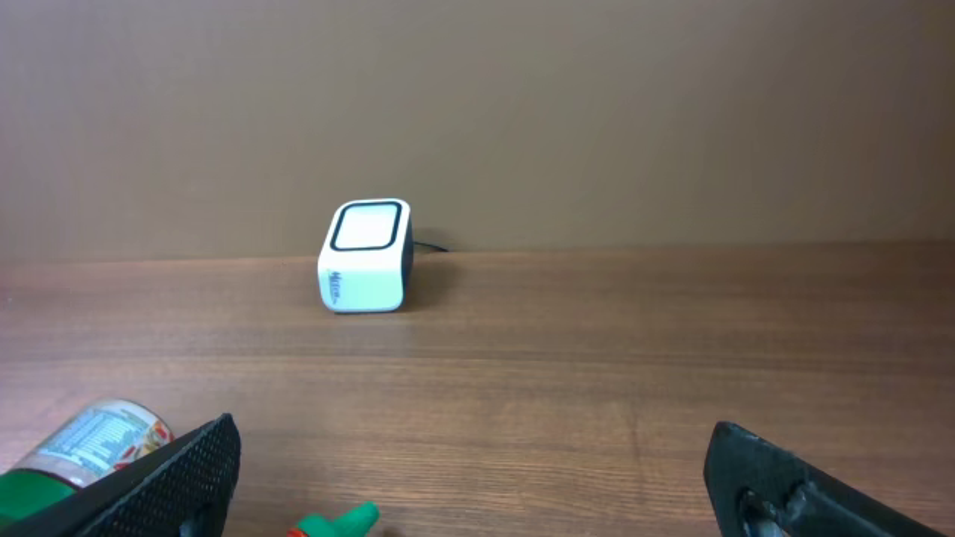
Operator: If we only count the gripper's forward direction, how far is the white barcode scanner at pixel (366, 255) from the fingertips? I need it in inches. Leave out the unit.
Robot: 15.2
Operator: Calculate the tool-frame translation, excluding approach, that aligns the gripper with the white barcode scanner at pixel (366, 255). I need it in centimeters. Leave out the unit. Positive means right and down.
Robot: -11.3, 12.6
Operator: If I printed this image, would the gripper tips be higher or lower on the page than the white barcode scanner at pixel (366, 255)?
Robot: lower
